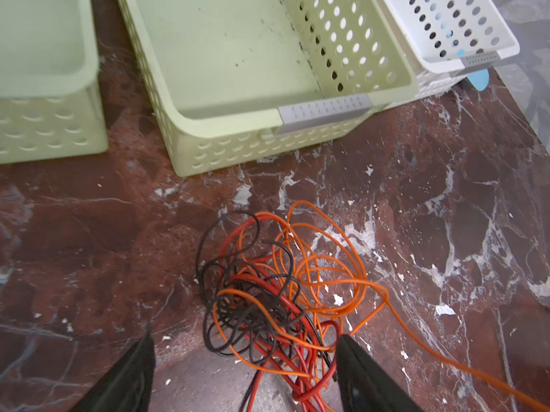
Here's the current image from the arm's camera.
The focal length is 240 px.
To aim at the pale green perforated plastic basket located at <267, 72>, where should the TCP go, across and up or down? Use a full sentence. To face the pale green perforated plastic basket located at <267, 72> head-on, the hand should translate 2.7 centimeters to the right and 9.5 centimeters up.
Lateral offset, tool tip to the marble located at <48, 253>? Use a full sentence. Measured sideways from the fingers, the position of the marble located at <48, 253> is 13.1 centimeters to the left.
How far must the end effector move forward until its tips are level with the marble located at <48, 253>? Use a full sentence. Ignoring sideways offset, the marble located at <48, 253> is ahead of the fingertips along the tool axis by 7.4 centimeters.
